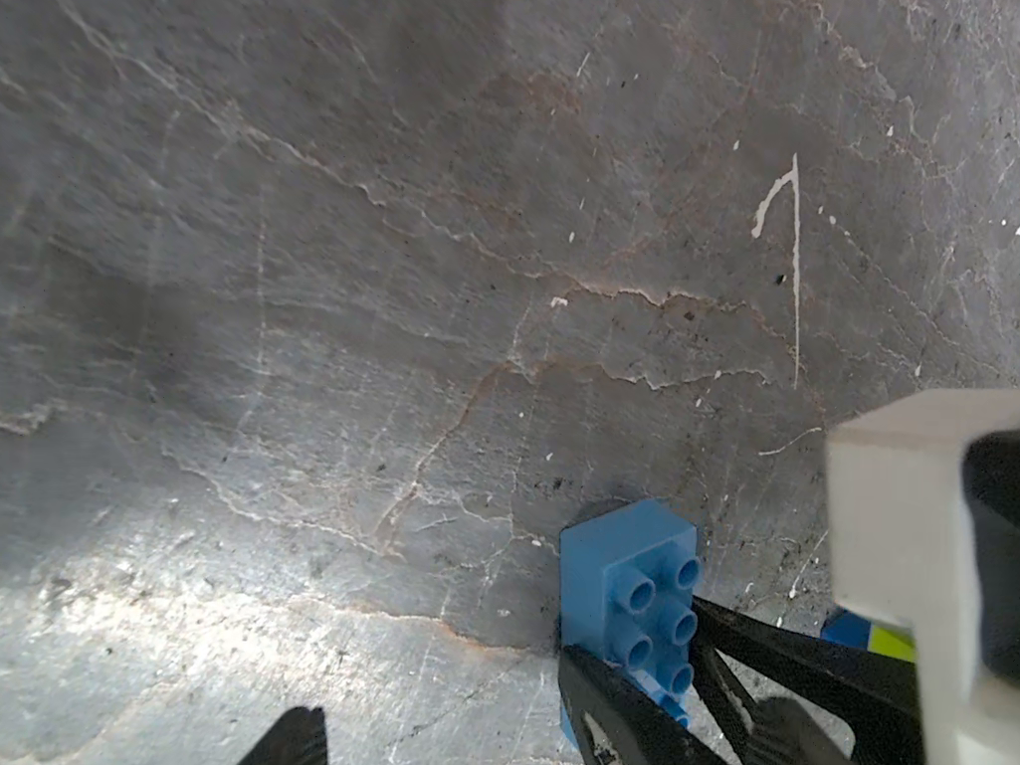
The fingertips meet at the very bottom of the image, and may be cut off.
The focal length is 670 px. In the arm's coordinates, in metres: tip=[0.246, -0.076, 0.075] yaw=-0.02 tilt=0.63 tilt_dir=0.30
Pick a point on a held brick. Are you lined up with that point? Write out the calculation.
Held brick: pixel (641, 607)
Spot straight below the gripper: (370, 544)
Error right in the picture ≈ 0.064 m
Error up in the picture ≈ -0.029 m
Picture right, in the arm's axes = (cos(yaw), sin(yaw)) = (cos(-0.02), sin(-0.02)) = (1.000, -0.020)
Picture up, in the arm's axes = (-sin(yaw), cos(yaw)) = (0.020, 1.000)
Move = error right * picture right + error up * picture up = 0.064 * (1.000, -0.020) + (-0.029) * (0.020, 1.000) = (0.063, -0.030) m
Target = tip + move = (0.246, -0.076) + (0.063, -0.030) = (0.309, -0.106) m
Length of the move = sqrt(0.063^2 + (-0.030)^2) = 0.070 m
Lined up (within 0.02 m)? 0.070 >= 0.02, so no
